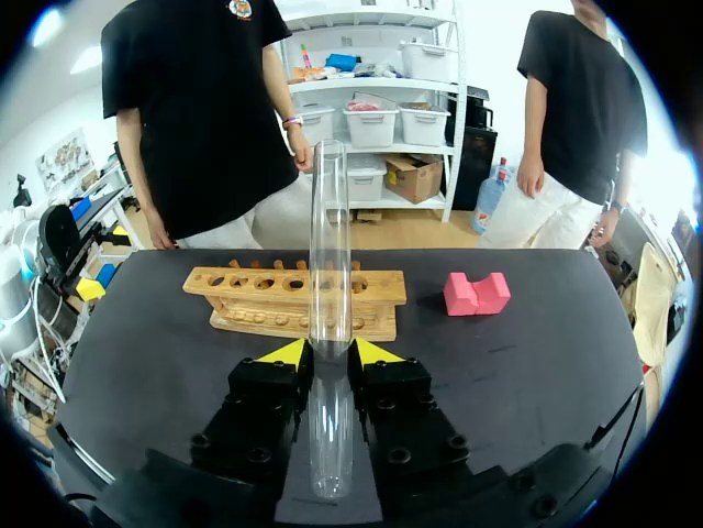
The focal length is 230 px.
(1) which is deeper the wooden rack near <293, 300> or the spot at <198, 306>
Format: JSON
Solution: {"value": "spot at <198, 306>"}
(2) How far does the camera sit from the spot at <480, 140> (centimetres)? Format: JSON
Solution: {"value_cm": 125.5}
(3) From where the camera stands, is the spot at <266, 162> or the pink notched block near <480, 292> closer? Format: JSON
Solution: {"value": "pink notched block near <480, 292>"}
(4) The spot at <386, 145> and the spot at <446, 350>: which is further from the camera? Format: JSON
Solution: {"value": "spot at <386, 145>"}
